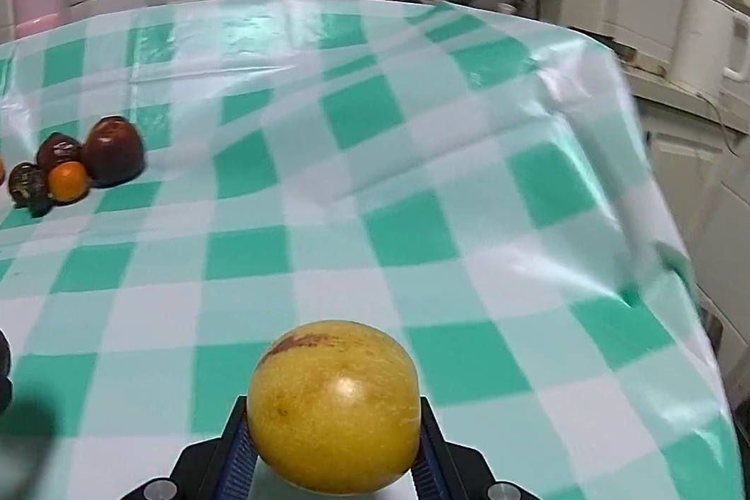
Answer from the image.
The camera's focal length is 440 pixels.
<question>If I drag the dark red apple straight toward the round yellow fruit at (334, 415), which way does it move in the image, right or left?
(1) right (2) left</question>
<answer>(1) right</answer>
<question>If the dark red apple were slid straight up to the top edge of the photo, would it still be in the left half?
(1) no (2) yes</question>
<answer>(2) yes</answer>
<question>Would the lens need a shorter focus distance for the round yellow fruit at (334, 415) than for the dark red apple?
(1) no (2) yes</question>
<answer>(2) yes</answer>
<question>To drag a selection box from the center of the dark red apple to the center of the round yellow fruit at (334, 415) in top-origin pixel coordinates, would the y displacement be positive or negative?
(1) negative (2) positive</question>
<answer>(2) positive</answer>
